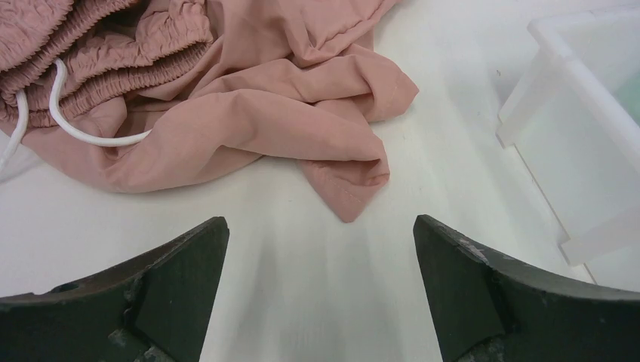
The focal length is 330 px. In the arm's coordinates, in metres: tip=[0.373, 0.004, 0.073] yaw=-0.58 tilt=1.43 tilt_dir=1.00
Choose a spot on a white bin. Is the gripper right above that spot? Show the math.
White bin: at (570, 112)
Where the gripper would land: (327, 264)
Offset right in the picture ≈ 0.141 m
Offset up in the picture ≈ 0.066 m
Picture right, in the arm's axes = (cos(yaw), sin(yaw)) = (cos(-0.58), sin(-0.58)) = (0.836, -0.548)
Picture up, in the arm's axes = (-sin(yaw), cos(yaw)) = (0.548, 0.836)
Move = offset right * picture right + offset up * picture up = 0.141 * (0.836, -0.548) + 0.066 * (0.548, 0.836) = (0.154, -0.022) m
Target = tip + move = (0.373, 0.004) + (0.154, -0.022) = (0.527, -0.018) m
Length of the move = sqrt(0.154^2 + (-0.022)^2) = 0.156 m
Lined up (within 0.02 m)? 0.156 >= 0.02, so no
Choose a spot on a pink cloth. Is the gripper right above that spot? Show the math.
Pink cloth: at (267, 75)
Where the gripper would land: (327, 264)
Offset right in the picture ≈ -0.040 m
Offset up in the picture ≈ 0.122 m
Picture right, in the arm's axes = (cos(yaw), sin(yaw)) = (cos(-0.58), sin(-0.58)) = (0.836, -0.548)
Picture up, in the arm's axes = (-sin(yaw), cos(yaw)) = (0.548, 0.836)
Move = offset right * picture right + offset up * picture up = -0.040 * (0.836, -0.548) + 0.122 * (0.548, 0.836) = (0.033, 0.124) m
Target = tip + move = (0.373, 0.004) + (0.033, 0.124) = (0.406, 0.128) m
Length of the move = sqrt(0.033^2 + 0.124^2) = 0.128 m
Lined up (within 0.02 m)? 0.128 >= 0.02, so no
